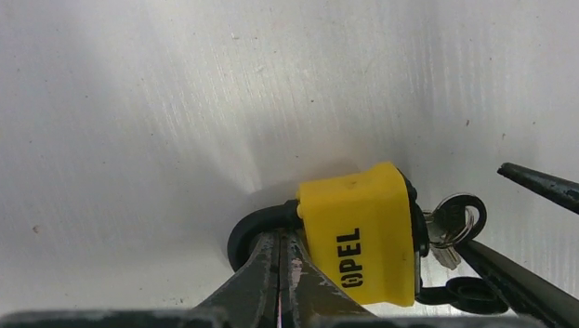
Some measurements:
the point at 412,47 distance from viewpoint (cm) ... 15.3
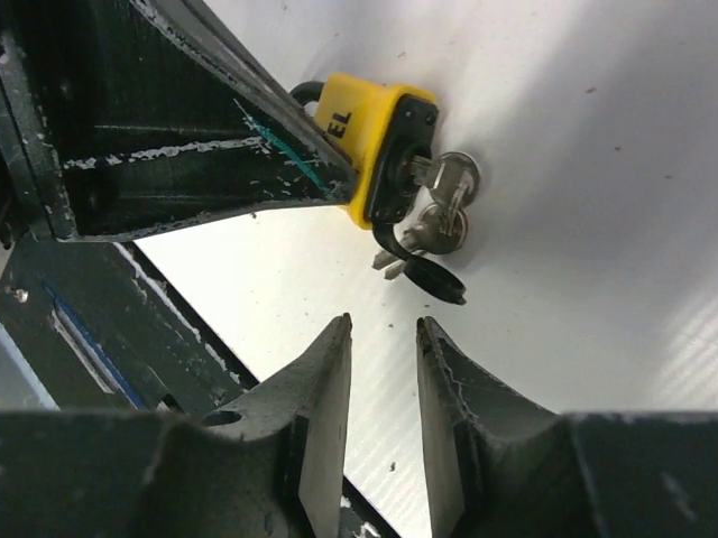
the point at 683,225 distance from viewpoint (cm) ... 13.7
